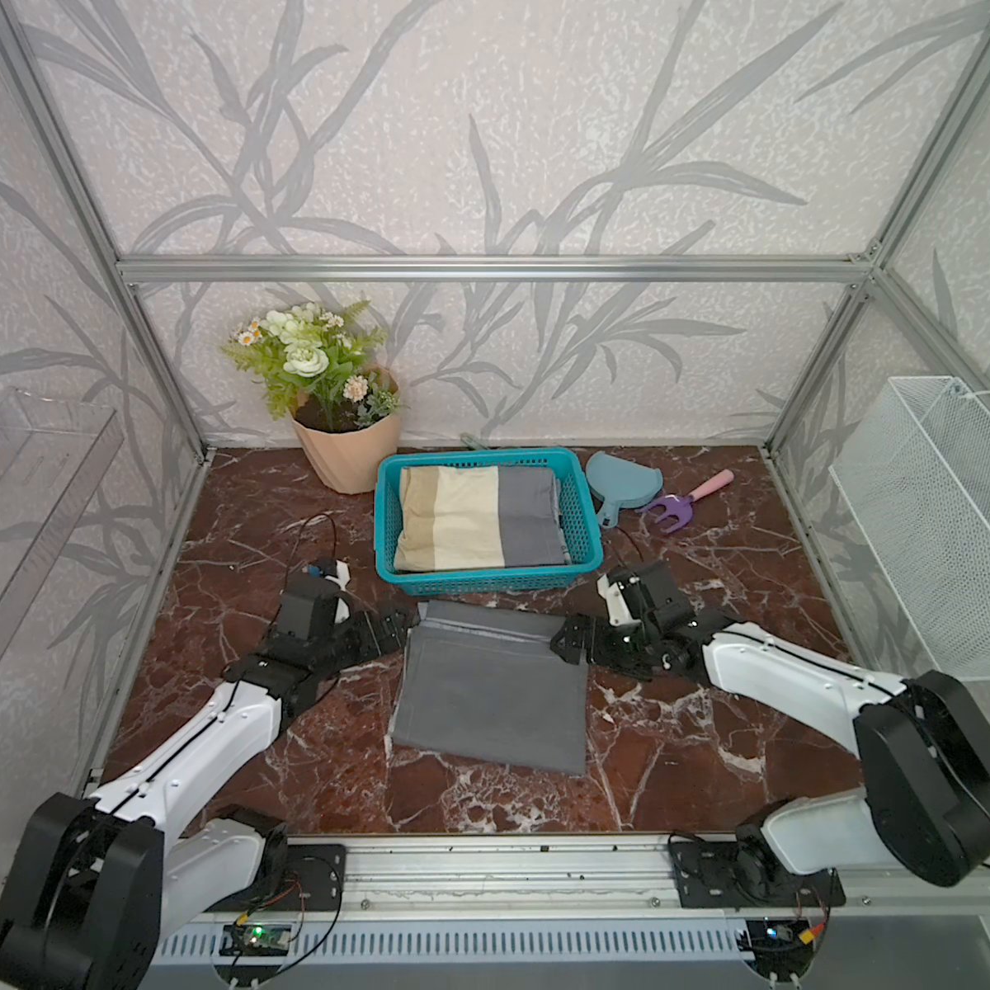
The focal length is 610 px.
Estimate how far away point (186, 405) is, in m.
1.186
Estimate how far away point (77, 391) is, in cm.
90.3
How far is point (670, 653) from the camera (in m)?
0.662
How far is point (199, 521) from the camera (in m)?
1.124
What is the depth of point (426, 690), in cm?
90.1
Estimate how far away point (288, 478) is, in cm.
119.1
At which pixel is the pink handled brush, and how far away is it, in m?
(723, 478), 1.166 m
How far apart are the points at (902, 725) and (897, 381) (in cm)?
52.3
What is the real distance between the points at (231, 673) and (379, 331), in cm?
67.1
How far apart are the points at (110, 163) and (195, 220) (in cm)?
12.2
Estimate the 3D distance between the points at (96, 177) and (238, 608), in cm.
67.2
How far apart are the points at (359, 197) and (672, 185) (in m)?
0.463
